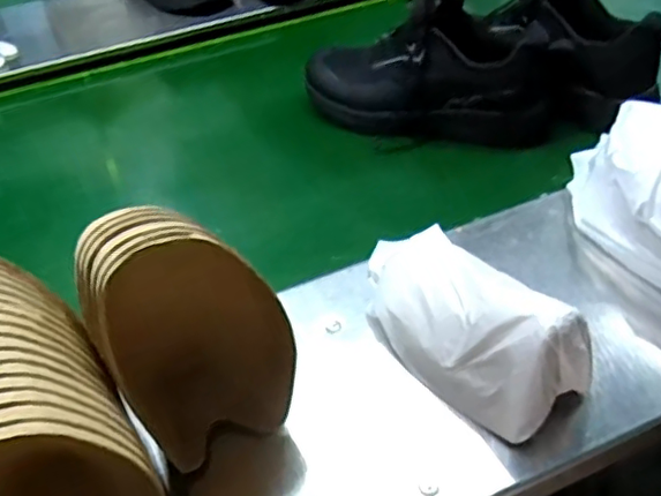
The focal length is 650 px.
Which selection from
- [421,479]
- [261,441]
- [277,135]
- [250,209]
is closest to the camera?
[261,441]

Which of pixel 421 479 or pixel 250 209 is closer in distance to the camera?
pixel 421 479

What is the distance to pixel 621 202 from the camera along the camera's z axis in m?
0.548

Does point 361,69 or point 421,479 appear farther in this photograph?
point 361,69

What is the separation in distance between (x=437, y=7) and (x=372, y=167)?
18.2 centimetres

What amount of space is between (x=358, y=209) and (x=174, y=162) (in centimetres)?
22.3

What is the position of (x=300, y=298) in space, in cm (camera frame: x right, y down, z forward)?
(-2.5, 4.2, 55.0)

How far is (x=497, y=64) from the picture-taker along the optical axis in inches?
26.95

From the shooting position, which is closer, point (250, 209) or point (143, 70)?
point (250, 209)

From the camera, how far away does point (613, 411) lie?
1.513 feet

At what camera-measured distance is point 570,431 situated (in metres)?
0.460

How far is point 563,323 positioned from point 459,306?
8.1 centimetres

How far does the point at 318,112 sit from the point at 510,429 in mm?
480

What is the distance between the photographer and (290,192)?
2.382ft

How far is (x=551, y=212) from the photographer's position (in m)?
0.618

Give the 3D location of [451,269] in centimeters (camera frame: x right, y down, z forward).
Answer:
(9.2, 1.6, 49.9)

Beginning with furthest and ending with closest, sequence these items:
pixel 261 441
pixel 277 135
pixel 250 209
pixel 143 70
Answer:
pixel 143 70
pixel 277 135
pixel 250 209
pixel 261 441

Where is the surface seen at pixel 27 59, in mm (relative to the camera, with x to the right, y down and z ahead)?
(-590, -367, 1255)

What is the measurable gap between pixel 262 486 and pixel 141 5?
0.828m

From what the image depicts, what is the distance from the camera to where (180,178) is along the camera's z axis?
2.412 ft

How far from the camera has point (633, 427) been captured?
0.453 metres

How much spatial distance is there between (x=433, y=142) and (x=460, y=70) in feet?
0.293

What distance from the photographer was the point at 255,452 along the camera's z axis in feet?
1.561
